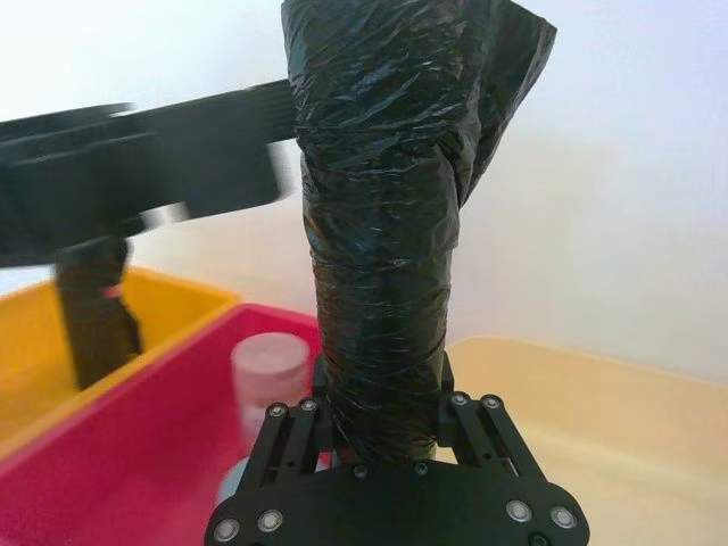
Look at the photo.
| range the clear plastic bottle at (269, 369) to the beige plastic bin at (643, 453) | 28.8 cm |
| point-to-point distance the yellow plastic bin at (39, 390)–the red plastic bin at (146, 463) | 14.4 cm |
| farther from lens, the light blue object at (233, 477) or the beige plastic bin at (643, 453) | the beige plastic bin |
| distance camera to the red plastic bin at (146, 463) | 30.1 cm |
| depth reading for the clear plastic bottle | 28.6 cm |
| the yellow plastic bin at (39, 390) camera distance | 36.9 cm |
